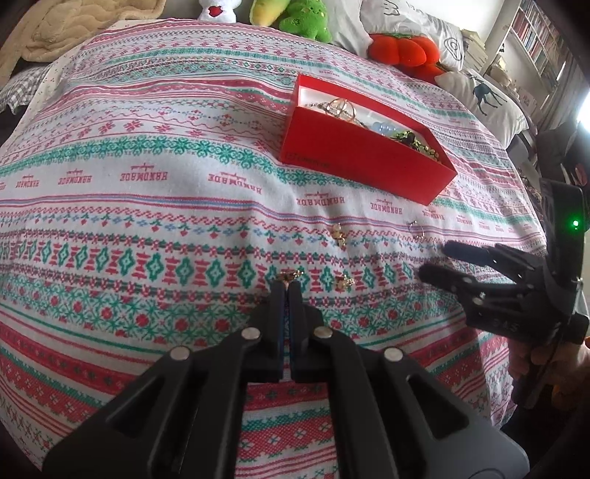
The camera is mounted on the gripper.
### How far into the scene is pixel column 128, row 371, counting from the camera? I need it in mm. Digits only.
76

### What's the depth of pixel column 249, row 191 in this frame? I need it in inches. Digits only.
6.0

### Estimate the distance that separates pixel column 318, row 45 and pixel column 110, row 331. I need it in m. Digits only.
0.553

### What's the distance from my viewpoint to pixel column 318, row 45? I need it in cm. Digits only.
36.0

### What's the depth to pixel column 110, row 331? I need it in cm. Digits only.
8.3

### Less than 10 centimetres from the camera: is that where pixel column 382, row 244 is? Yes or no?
no

